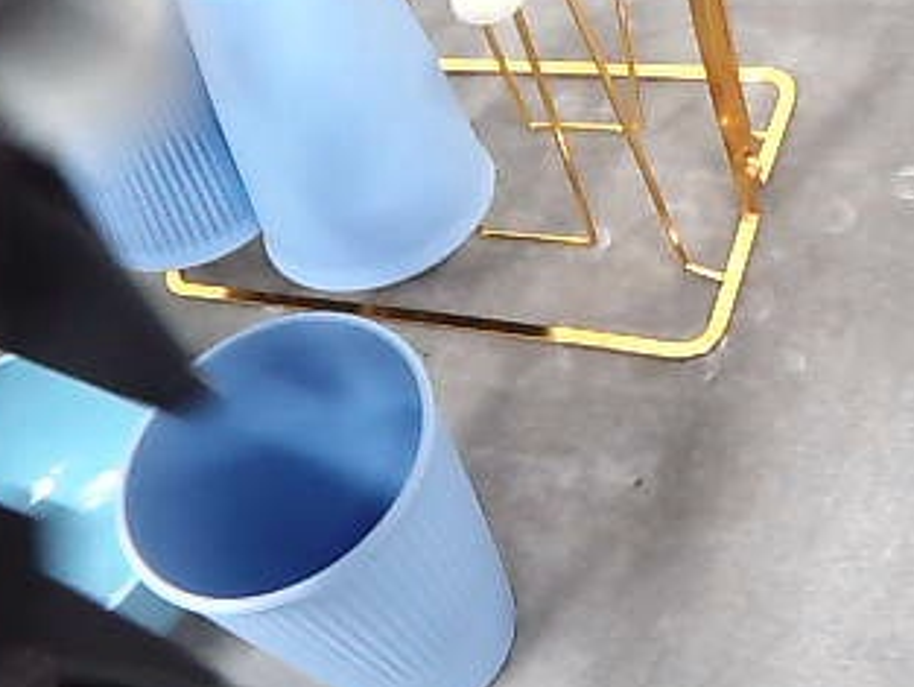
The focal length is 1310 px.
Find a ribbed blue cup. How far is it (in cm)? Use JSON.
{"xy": [299, 510], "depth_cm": 37.0}
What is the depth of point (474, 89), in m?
0.531
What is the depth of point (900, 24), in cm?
47.9
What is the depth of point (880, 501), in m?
0.378
